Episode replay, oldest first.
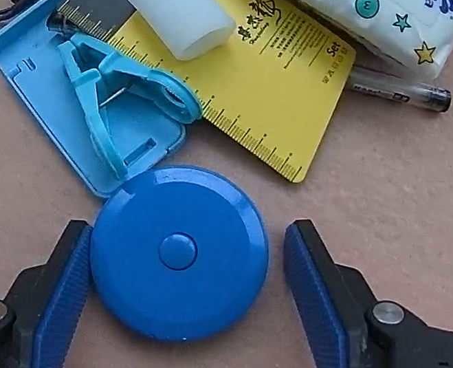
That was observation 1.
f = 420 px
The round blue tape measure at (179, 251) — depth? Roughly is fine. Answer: Close to 11 centimetres.
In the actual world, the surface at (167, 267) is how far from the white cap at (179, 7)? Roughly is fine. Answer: I'd say 7 centimetres.
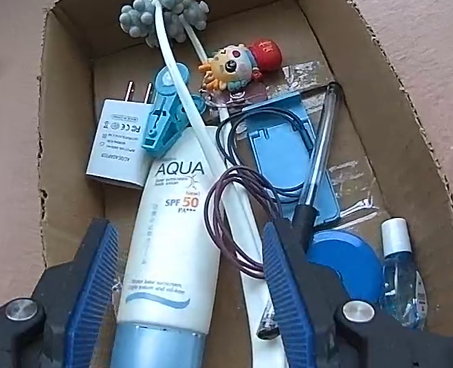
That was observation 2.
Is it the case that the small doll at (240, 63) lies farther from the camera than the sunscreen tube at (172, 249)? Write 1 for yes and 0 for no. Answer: 1
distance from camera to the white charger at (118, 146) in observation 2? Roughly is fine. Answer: Maybe 23 centimetres.
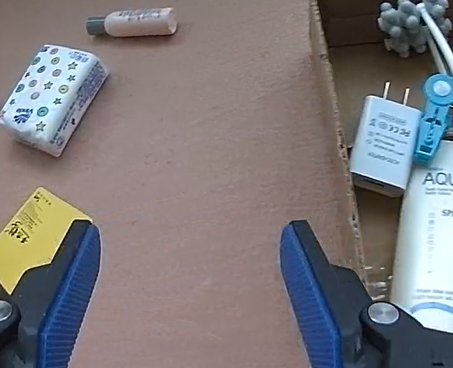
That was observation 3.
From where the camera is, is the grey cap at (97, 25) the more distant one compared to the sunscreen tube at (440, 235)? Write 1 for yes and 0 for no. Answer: 1
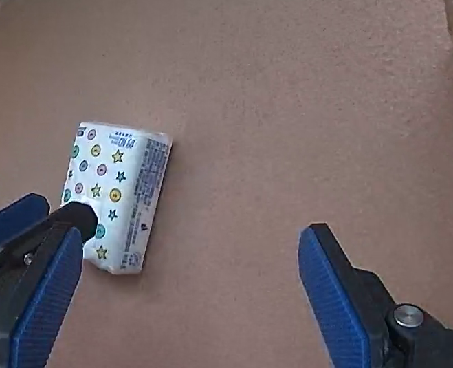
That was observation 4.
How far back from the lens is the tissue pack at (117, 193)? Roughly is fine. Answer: Estimated at 21 centimetres.
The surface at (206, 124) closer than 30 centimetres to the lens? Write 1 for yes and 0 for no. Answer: 1
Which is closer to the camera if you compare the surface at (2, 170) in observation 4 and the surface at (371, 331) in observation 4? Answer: The surface at (371, 331) in observation 4 is closer.
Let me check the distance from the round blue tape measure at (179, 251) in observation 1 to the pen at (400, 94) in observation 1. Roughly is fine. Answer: Just about 9 centimetres.
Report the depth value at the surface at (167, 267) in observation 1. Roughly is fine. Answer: About 11 centimetres from the camera.
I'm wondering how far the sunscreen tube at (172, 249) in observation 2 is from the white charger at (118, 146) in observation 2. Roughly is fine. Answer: Approximately 7 centimetres.
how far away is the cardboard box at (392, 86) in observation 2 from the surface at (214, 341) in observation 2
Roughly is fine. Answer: Approximately 15 centimetres.
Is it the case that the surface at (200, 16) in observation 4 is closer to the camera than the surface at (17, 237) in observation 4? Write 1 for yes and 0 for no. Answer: 0
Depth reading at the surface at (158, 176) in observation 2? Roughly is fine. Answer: About 22 centimetres.
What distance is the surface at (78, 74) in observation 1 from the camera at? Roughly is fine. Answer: Approximately 12 centimetres.
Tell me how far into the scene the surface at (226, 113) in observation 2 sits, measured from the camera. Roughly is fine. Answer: 24 centimetres from the camera.
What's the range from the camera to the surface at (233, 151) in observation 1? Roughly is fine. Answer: 14 centimetres or so.
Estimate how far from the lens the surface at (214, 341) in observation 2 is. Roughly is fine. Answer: It's roughly 21 centimetres from the lens.
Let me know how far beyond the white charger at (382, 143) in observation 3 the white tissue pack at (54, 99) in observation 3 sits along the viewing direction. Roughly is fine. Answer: 5 centimetres.
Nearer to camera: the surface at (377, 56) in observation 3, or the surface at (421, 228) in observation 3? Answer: The surface at (421, 228) in observation 3.
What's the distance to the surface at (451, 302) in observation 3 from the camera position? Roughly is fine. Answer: Close to 17 centimetres.
